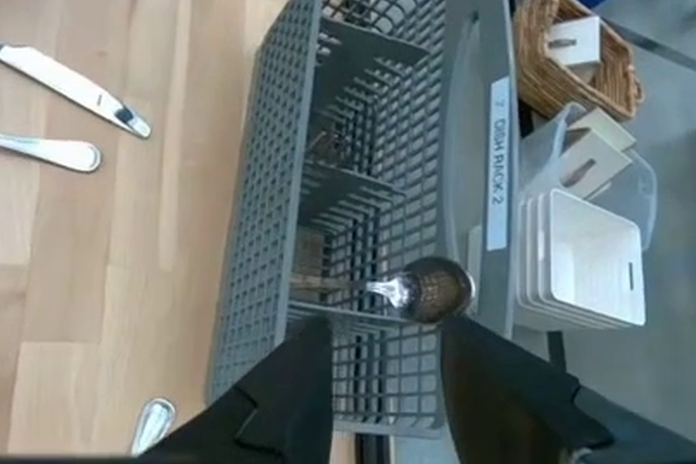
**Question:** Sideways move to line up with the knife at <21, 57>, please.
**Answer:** Measured left/right from the fingertips, the knife at <21, 57> sits 22.4 cm left.

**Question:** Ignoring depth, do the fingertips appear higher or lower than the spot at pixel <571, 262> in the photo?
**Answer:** In the photo, the fingertips appear lower than the spot at pixel <571, 262>.

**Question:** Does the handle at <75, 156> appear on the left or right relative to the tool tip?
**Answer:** With respect to the fingers, the handle at <75, 156> is located on the left.

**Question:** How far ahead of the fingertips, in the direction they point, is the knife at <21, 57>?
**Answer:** The knife at <21, 57> lies ahead of the gripper tips, along the gripper axis, by 31.2 cm.

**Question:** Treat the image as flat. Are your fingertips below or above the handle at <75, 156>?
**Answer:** The fingertips appear below the handle at <75, 156> in the image.

